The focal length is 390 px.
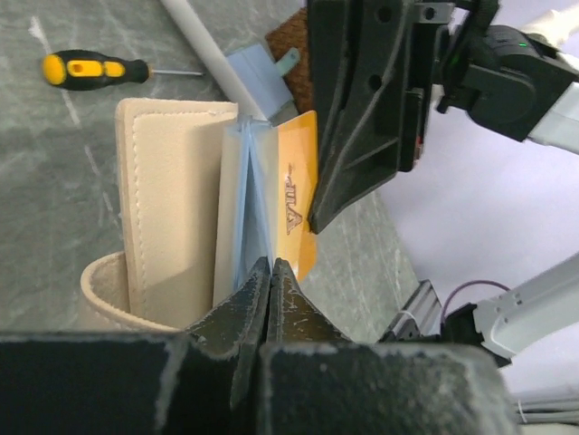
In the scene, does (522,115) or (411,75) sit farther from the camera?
(522,115)

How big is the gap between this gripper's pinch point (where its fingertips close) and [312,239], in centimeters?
6.4

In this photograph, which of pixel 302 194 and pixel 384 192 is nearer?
pixel 302 194

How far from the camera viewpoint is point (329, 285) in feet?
1.703

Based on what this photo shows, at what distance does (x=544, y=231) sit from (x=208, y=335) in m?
0.817

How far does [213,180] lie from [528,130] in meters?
0.252

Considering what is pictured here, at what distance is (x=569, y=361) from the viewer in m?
0.740

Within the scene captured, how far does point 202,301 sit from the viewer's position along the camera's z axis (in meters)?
0.161

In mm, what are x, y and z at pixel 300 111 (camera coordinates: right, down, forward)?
(18, -171, 636)

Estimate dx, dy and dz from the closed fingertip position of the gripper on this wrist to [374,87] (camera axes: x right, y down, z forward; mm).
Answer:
(50, -86, 55)

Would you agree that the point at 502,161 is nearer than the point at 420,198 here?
Yes

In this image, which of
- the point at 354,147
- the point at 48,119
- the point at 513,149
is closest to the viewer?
the point at 354,147

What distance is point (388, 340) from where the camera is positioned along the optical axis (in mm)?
595

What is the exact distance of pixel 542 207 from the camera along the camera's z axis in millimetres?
720

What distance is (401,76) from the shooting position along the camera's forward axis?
21.2cm

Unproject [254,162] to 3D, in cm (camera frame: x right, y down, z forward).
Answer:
(-1.2, -1.9, 13.7)

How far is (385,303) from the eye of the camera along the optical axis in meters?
0.640

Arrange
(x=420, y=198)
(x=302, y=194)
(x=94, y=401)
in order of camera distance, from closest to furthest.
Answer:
(x=94, y=401)
(x=302, y=194)
(x=420, y=198)

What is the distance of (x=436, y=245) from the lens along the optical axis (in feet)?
2.715

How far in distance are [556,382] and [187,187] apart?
89.5cm

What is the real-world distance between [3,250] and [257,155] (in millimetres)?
197

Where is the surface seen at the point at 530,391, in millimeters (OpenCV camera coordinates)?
(485, 349, 773)

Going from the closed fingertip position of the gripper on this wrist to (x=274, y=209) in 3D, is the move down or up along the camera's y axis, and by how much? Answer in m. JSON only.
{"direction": "up", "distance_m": 0.021}

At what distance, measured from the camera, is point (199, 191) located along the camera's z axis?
152 mm

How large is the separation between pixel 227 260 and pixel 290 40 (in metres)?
0.562

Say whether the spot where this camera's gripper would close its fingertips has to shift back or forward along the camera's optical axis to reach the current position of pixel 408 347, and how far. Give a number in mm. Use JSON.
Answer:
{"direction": "back", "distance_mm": 116}

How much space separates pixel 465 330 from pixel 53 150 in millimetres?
509
